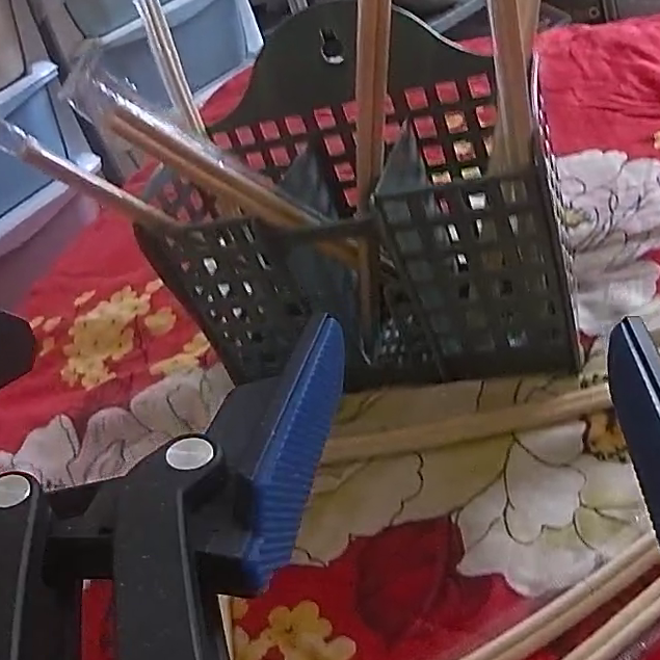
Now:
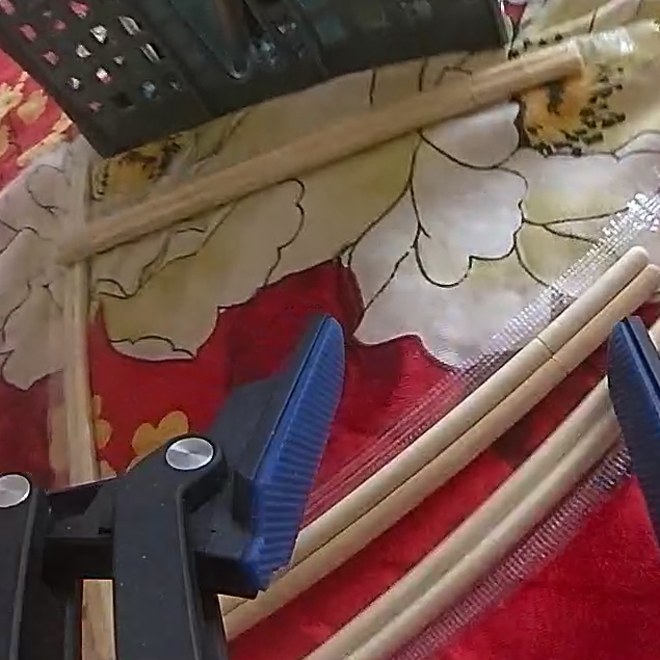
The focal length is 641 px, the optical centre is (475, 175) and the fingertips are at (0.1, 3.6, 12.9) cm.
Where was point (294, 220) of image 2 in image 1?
[415, 482]
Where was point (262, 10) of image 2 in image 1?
[394, 307]
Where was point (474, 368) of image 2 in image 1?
[540, 597]
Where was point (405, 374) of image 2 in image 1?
[492, 597]
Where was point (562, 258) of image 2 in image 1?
[605, 532]
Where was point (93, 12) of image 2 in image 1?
[265, 296]
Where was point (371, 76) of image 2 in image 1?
[479, 387]
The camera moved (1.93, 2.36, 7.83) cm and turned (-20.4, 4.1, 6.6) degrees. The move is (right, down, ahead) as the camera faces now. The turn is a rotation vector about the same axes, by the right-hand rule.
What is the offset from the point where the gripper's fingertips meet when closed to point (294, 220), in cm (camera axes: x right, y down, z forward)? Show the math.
Match in image 1: (415, 482)
Lens distortion: large, but it mostly cancels out here
With the camera's turn undone = (415, 482) rotated by (20.4, -4.1, -6.6) degrees = (396, 242)
Shift in x = 396 − 294 = 102 px
Pixels from centre = 396 − 475 = -79 px
Depth = (focal length × move right − pixels from centre × move ahead) ÷ shift = (641 × 1.93 − (-79) × 7.83) ÷ 102 = (1237.13 − (-618.57)) ÷ 102 = 1855.7 ÷ 102 = 18.2 cm
Right of the camera ≈ -5.3 cm
Down from the camera ≈ 1.3 cm
From the fingertips = (right, down, depth) − fingertips = (-5.3, 1.3, 18.2) − (0.1, 3.6, 12.9) = (-5.4, -2.3, 5.3) cm
Would closing now pinch that exact spot? no
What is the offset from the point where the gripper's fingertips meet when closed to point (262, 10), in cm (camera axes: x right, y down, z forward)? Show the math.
Match in image 1: (394, 307)
Lens distortion: too large to triangulate
Depth ≈ 18.5 cm
Right of the camera ≈ -6.6 cm
Down from the camera ≈ -5.1 cm
From the fingertips = (right, down, depth) − fingertips = (-6.6, -5.1, 18.5) − (0.1, 3.6, 12.9) = (-6.7, -8.7, 5.6) cm
Would closing now pinch that exact spot? no
